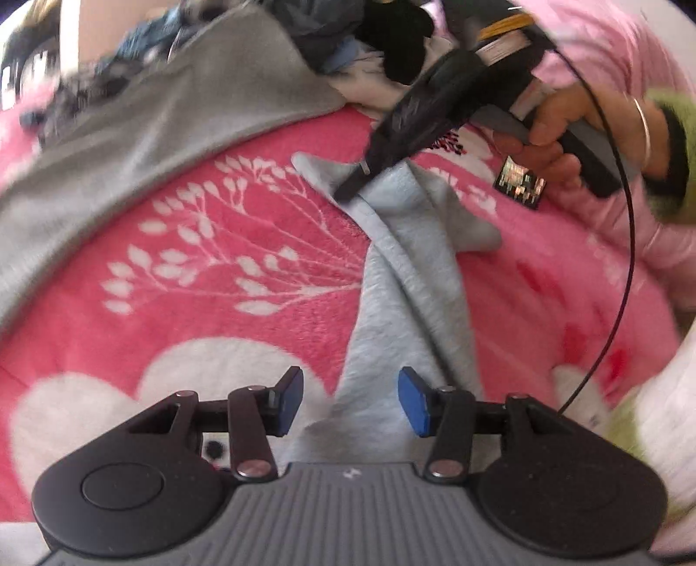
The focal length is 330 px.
### Let me know how far beyond the surface at <84, 218> the surface at <266, 118> sits along the viewing direction. [cm] Number only.
15.9

### How far from the camera would you say the surface at <95, 220> is in cm? Number only.
19.7

### Roughly how far is the surface at <344, 352> from the surface at <95, 220> in the actual scene in cm? Number only.
22.5

### How far does the surface at <266, 118> sit from the surface at <502, 141> in cm? Number only.
28.9

### How far is the surface at <256, 194> from where the picture was taken in cm? Number only.
26.6

### Estimate the real-world distance between the surface at <239, 341> and the surface at <84, 218>. [cm] Number only.
17.9

### How far is the surface at <502, 141> from where the picture was taken in cm? Number only.
19.7

